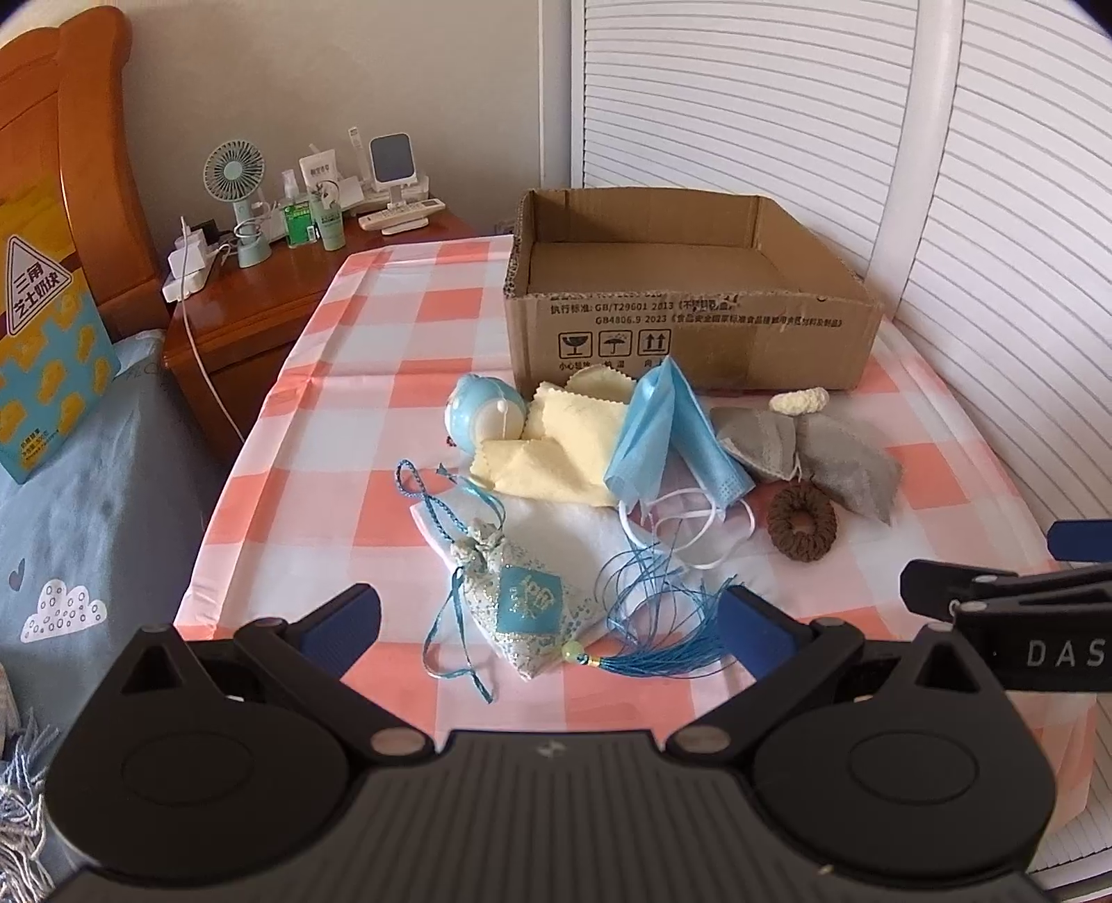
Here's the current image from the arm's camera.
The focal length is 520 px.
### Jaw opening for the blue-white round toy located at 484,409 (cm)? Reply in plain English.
The breadth of the blue-white round toy located at 484,409 is about 4.5 cm.

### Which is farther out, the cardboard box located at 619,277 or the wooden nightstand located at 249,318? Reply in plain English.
Of the cardboard box located at 619,277 and the wooden nightstand located at 249,318, the more remote from the camera is the wooden nightstand.

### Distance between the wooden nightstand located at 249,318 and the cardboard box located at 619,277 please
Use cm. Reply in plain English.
The real-world distance between the wooden nightstand located at 249,318 and the cardboard box located at 619,277 is approximately 46.9 cm.

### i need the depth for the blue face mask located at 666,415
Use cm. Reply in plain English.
The depth of the blue face mask located at 666,415 is 25.4 cm.

